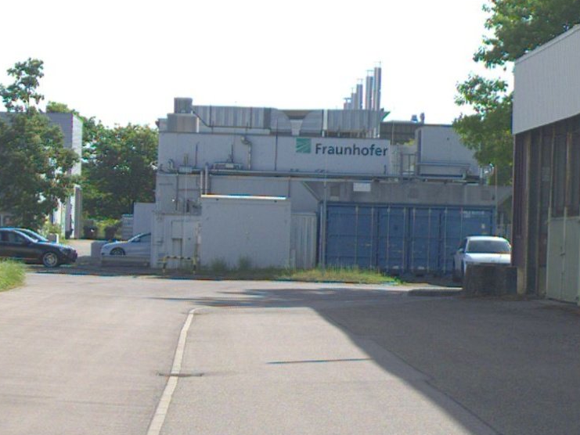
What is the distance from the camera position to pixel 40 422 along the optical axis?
2055 centimetres

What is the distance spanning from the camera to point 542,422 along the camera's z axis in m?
21.0

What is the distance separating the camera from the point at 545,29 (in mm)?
72357

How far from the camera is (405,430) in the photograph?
2031 centimetres

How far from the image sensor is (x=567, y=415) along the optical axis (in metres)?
22.0

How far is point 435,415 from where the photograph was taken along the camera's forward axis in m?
22.0
